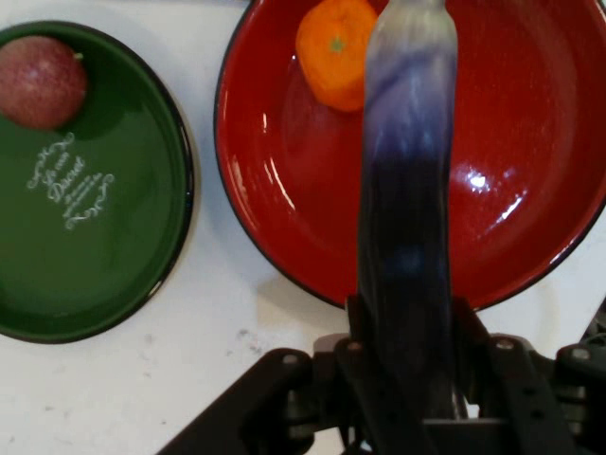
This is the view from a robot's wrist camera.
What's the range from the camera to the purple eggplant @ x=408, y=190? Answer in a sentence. Looking through the camera, the purple eggplant @ x=408, y=190 is about 15.5cm away.
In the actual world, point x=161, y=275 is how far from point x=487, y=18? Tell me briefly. The distance of point x=161, y=275 from point x=487, y=18 is about 27.3cm.
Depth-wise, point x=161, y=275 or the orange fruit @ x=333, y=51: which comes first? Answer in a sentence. Of point x=161, y=275 and the orange fruit @ x=333, y=51, the camera is closer to the orange fruit @ x=333, y=51.
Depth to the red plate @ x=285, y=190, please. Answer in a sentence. From where the picture was taken, the red plate @ x=285, y=190 is about 39.2cm away.
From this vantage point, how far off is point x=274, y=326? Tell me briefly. Point x=274, y=326 sits 40.7cm from the camera.
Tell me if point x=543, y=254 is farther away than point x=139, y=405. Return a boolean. False
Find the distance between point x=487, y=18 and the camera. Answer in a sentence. Seen from the camera, point x=487, y=18 lies at a depth of 36.6cm.
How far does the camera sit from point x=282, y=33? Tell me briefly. Measured from the camera, point x=282, y=33 is 37.7cm away.
